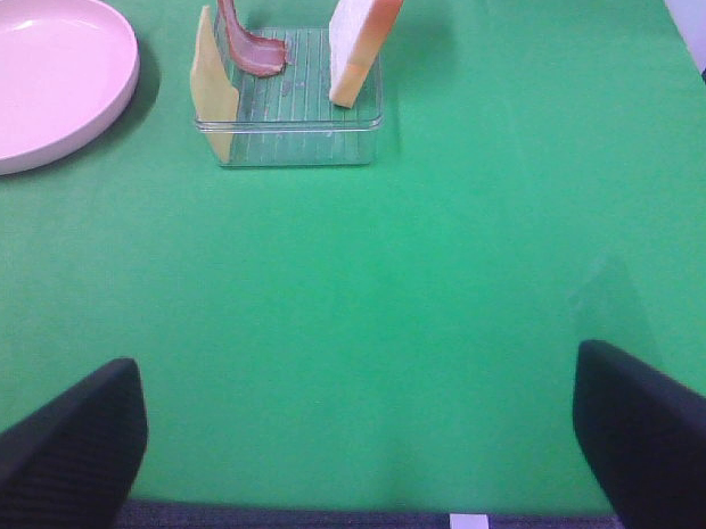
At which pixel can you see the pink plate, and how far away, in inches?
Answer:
column 42, row 68, 18.8 inches
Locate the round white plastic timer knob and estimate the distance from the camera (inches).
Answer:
round white plastic timer knob not found
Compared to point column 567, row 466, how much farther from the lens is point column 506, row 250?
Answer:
2.9 inches
